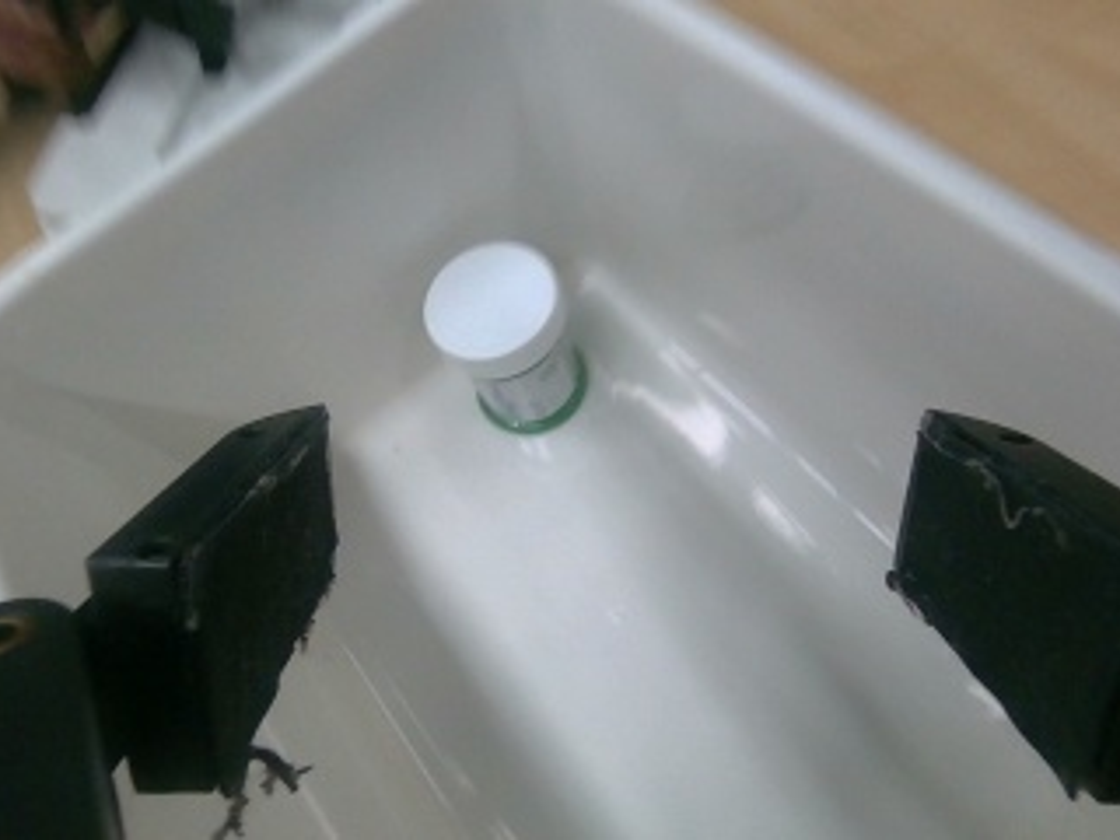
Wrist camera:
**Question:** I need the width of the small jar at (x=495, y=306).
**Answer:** approximately 3.3 centimeters

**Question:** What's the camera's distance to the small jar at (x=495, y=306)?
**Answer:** approximately 22.1 centimeters

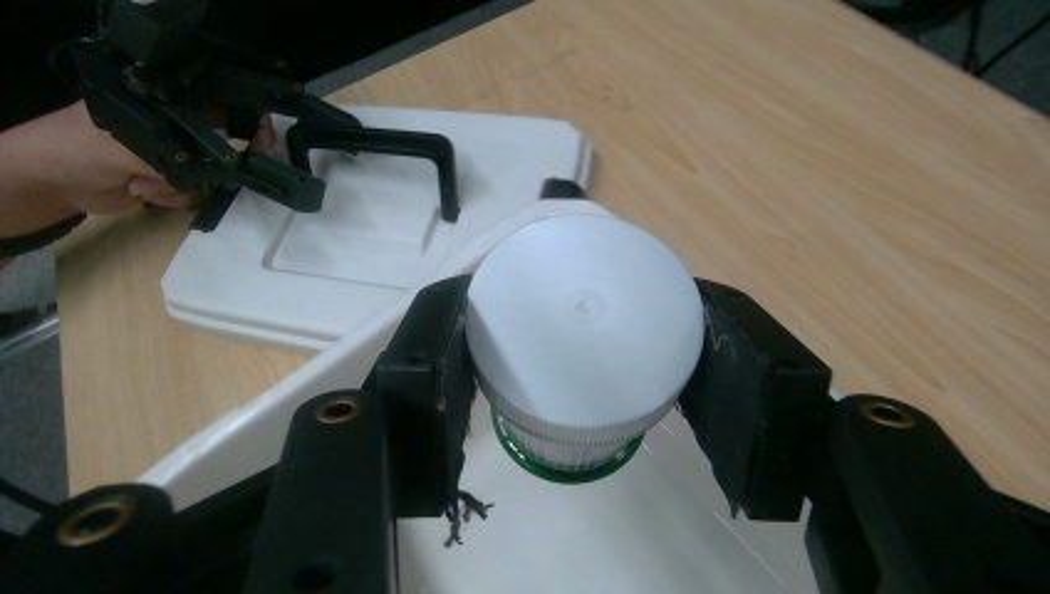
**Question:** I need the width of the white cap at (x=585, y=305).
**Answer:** approximately 4.1 centimeters

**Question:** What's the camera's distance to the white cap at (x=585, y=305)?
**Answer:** approximately 9.0 centimeters

